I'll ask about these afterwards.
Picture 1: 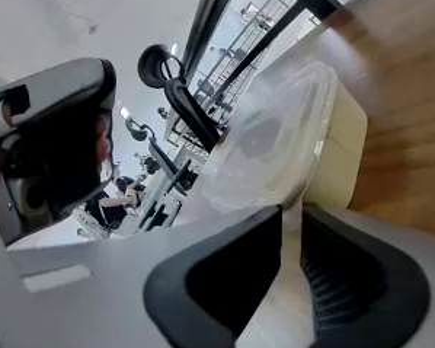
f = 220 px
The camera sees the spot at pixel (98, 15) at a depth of 394.7cm.
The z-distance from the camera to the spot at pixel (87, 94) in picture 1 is 14.1cm.
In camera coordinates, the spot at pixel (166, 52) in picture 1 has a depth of 88.6cm.
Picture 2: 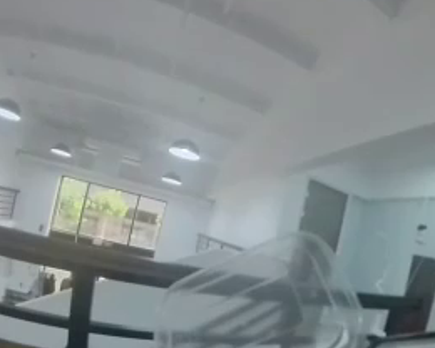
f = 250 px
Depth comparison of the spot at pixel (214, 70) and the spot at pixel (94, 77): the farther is the spot at pixel (94, 77).
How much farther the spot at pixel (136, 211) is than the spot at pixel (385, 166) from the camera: 308.2cm.
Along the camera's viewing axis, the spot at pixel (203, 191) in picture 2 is 777.5cm out.
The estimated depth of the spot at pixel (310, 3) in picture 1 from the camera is 37.2cm.
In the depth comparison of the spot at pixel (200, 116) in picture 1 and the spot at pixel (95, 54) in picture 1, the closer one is the spot at pixel (200, 116) in picture 1.
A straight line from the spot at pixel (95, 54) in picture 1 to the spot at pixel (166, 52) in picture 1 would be 465.7cm long.
